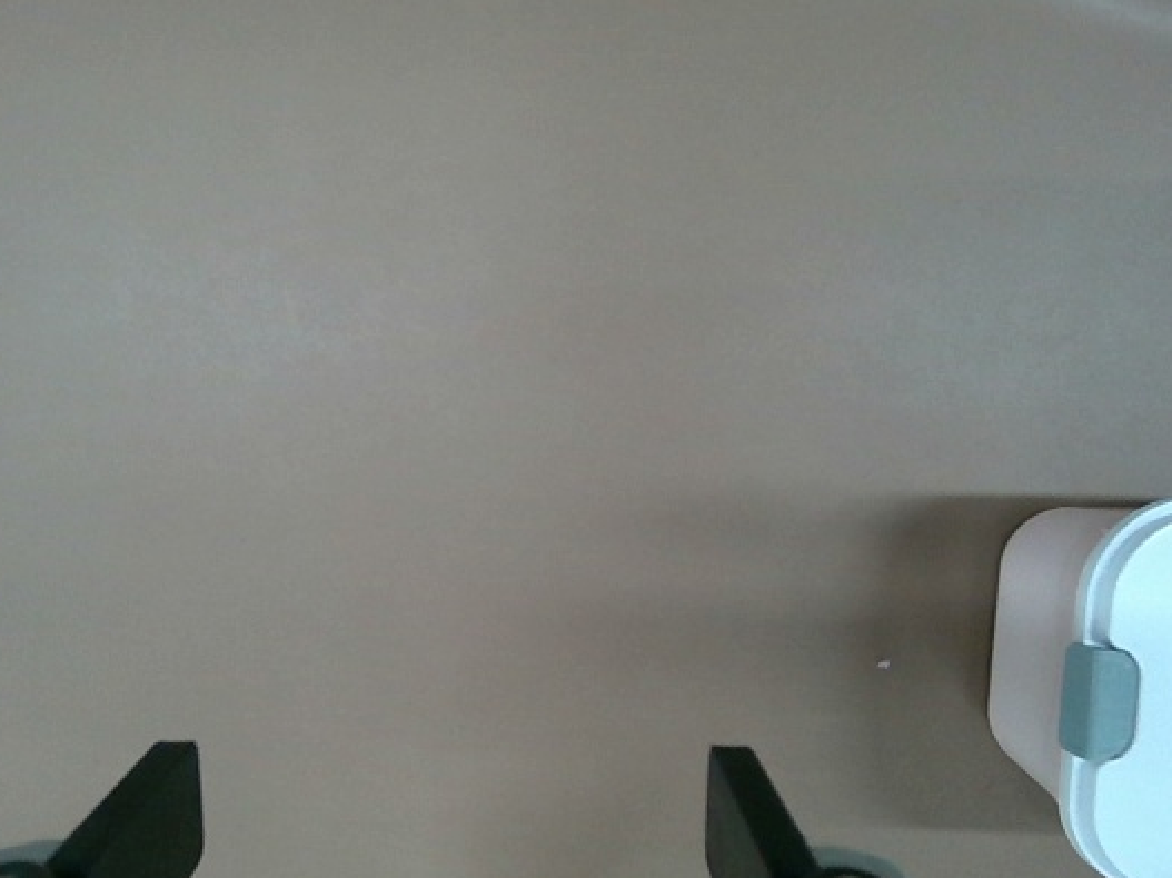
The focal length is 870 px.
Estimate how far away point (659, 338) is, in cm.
62.2
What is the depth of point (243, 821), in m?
0.653
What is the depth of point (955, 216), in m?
0.612
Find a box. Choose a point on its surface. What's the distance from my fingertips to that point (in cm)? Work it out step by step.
Where the fingertips would meet: pixel (453, 793), depth ≈ 16.4 cm
Box: pixel (1124, 683), depth ≈ 48.1 cm
Forward = object depth − fingertip depth = 48.1 − 16.4 = 31.7 cm
Right of the fingertips ≈ 35.8 cm
Down from the fingertips ≈ 6.0 cm
Total distance = √(forward² + right² + down²) = √(31.7² + 35.8² + 6.0²) = 48.2 cm
